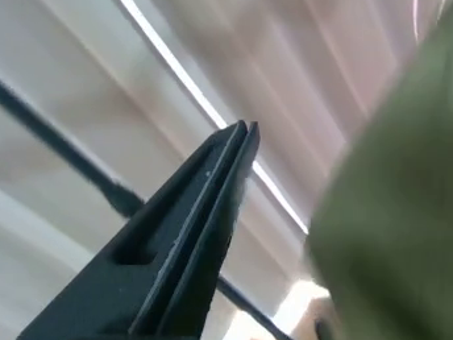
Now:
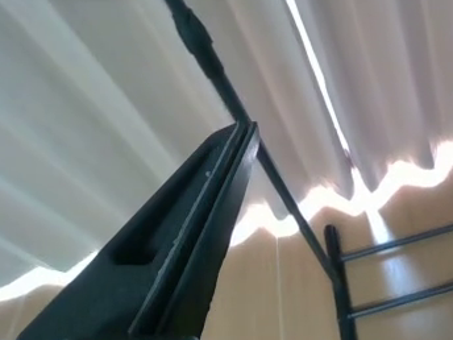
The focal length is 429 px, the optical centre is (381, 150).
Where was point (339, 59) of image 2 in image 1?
[282, 169]
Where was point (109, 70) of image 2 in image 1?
[62, 234]
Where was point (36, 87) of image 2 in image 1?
out of view
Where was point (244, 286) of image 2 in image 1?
out of view
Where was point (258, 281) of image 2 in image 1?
out of view
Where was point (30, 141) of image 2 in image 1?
out of view
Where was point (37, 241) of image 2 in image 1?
out of view
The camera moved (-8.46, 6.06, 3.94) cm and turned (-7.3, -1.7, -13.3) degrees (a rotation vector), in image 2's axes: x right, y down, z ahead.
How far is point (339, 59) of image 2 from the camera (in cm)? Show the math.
In image 1: (282, 169)
Lens distortion: small
Corrected for the turn = (282, 169) rotated by (7.3, 1.7, 13.3) degrees = (299, 93)
Disparity in x = 299 - 339 = -40 px
Pixels from centre = 299 - 381 = -82 px
Depth = (focal length * move right - pixels from centre * move ahead) / disparity = (429 * (-8.46) - (-82) * 3.94) / (-40) = (-3629.34 - (-323.08)) / (-40) = -3306.26 / (-40) = 82.7 cm
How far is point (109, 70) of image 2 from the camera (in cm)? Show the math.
In image 1: (62, 234)
Lens distortion: too large to triangulate
Depth: about 75.0 cm
